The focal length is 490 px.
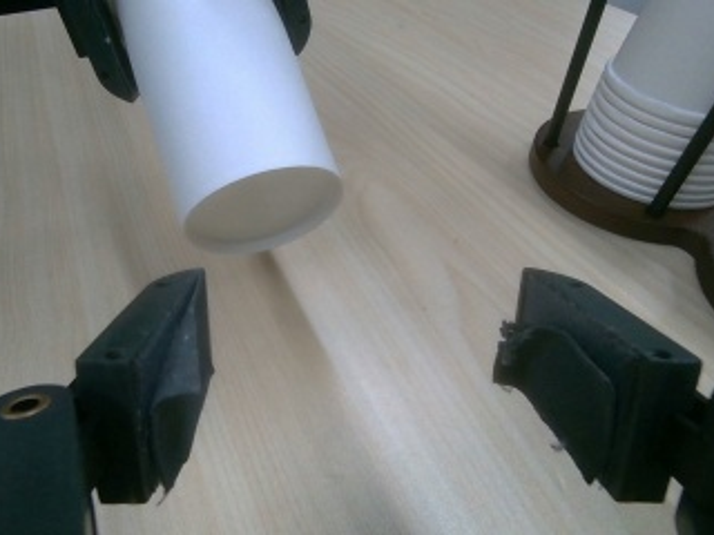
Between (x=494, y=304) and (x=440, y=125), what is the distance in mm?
139

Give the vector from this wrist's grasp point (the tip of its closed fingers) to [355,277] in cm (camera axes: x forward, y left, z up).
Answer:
(9.8, 0.1, 0.2)

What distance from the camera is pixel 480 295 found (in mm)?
207

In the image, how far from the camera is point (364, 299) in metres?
0.201

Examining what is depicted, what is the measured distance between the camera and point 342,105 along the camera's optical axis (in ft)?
1.022

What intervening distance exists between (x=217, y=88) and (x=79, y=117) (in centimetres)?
21.0

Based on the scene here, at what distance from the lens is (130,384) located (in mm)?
62

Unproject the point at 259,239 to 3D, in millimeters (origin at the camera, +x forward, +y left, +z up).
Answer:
(158, 32, 9)

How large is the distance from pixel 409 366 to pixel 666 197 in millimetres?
140

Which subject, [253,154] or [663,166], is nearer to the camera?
[253,154]

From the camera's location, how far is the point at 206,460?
15.2cm

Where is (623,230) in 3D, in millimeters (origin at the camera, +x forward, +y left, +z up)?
(235, -123, 17)

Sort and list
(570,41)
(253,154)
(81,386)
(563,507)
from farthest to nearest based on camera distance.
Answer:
1. (570,41)
2. (563,507)
3. (253,154)
4. (81,386)

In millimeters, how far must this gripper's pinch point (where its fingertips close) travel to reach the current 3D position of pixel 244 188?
46

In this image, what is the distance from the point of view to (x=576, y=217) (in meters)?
0.246

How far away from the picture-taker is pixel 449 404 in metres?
0.171

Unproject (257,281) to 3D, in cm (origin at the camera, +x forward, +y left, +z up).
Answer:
(20.5, 4.3, -0.6)

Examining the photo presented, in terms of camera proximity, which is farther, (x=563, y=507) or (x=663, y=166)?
(x=663, y=166)

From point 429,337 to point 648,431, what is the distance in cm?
12.1

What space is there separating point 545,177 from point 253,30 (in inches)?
6.75

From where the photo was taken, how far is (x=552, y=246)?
0.756 feet

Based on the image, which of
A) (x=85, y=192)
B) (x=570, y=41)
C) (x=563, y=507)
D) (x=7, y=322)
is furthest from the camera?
(x=570, y=41)

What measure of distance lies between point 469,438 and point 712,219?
159 mm

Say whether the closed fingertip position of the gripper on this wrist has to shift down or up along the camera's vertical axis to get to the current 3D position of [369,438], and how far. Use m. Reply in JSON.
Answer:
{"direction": "down", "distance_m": 0.050}

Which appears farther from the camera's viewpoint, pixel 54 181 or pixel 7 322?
pixel 54 181

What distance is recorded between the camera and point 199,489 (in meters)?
0.146

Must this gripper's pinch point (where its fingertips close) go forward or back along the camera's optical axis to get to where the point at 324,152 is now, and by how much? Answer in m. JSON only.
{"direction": "forward", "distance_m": 0.029}
